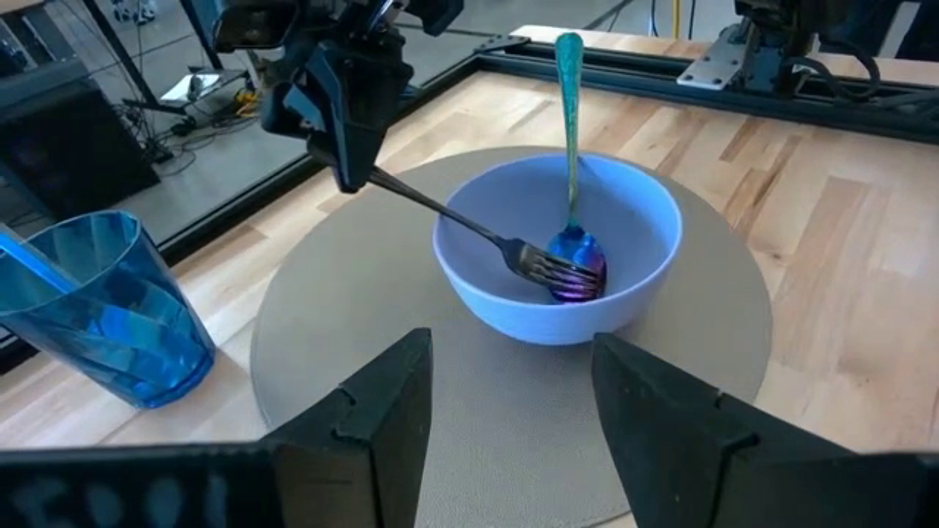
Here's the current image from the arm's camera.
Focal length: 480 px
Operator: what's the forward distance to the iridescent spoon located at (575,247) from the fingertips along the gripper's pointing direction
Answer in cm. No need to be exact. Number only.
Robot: 22
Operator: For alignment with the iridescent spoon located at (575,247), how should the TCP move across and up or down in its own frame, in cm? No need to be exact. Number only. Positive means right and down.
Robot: (+6, +4)
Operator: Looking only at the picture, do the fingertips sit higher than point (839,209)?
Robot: no
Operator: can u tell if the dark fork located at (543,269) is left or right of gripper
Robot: right
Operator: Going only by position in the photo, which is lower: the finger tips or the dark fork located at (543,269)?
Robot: the finger tips
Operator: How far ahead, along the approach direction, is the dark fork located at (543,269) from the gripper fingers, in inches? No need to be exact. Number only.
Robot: 8
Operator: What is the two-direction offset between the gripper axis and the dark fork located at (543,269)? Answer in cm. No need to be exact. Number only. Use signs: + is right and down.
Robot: (+3, +5)
